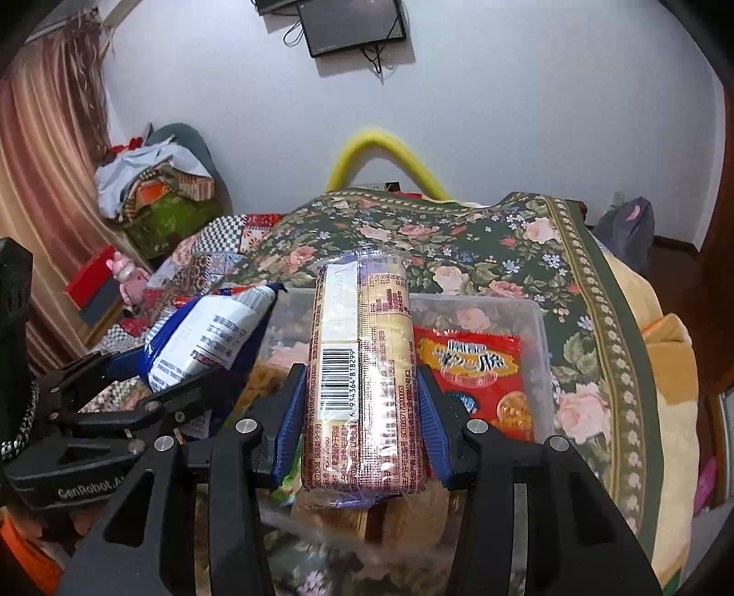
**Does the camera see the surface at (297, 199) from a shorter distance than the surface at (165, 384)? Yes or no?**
No.

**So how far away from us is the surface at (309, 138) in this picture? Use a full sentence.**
The estimated depth of the surface at (309, 138) from the camera is 115.3 cm.

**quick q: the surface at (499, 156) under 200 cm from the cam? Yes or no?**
Yes.

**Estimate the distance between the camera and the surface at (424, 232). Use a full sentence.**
From the viewpoint of this photo, the surface at (424, 232) is 45.8 cm away.

